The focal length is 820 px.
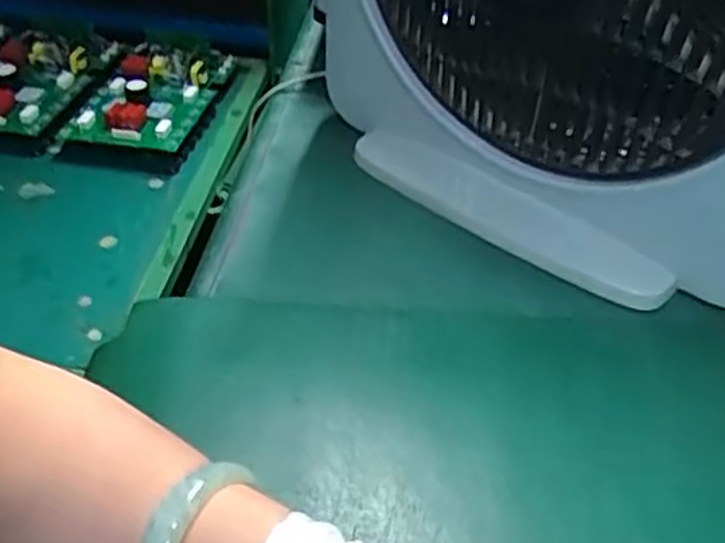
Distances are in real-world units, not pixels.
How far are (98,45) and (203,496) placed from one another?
73.3 cm

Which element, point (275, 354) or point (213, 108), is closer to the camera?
point (275, 354)

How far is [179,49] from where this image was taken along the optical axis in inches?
35.51

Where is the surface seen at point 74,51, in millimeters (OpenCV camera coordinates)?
(-310, -237, 883)

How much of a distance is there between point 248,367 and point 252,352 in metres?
0.011

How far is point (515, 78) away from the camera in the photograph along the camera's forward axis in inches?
20.43

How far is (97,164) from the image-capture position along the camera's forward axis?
0.811 metres

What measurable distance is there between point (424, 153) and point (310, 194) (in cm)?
9.1

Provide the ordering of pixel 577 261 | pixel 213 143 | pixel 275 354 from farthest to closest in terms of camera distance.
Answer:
pixel 213 143, pixel 577 261, pixel 275 354

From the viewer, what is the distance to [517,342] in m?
0.497

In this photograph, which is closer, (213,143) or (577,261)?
(577,261)

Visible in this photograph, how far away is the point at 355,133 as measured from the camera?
658 mm

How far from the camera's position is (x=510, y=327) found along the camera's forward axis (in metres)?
0.507

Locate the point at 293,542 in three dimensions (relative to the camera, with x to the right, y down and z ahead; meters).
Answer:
(-0.025, 0.100, 0.309)

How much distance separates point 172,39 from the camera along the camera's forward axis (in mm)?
935

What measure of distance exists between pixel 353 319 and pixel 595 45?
0.723 feet

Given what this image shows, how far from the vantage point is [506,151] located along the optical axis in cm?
56.5

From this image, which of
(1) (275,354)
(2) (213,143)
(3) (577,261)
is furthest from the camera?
(2) (213,143)

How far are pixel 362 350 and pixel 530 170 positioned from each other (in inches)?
7.08

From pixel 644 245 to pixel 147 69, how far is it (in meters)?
0.571

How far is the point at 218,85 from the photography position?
90.6 centimetres

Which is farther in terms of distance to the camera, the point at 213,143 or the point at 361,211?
the point at 213,143

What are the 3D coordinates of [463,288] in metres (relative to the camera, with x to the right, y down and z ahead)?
(0.066, 0.011, 0.532)
